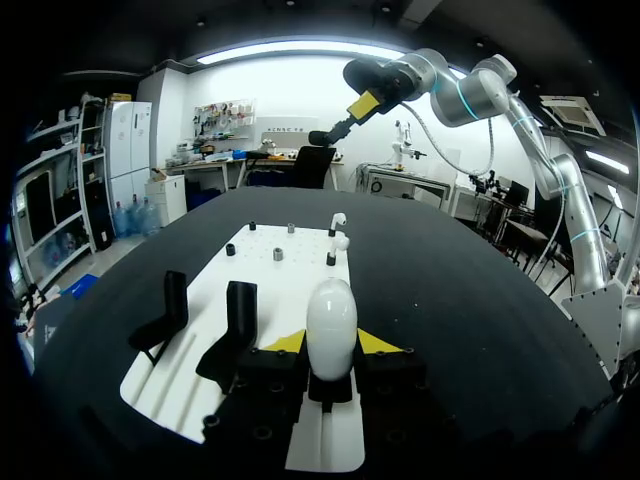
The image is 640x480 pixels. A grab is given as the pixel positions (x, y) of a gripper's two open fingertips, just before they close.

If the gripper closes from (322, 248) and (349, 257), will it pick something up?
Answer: Yes

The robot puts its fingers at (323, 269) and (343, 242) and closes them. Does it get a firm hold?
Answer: Yes

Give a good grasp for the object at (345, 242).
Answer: [[321, 250], [345, 257]]

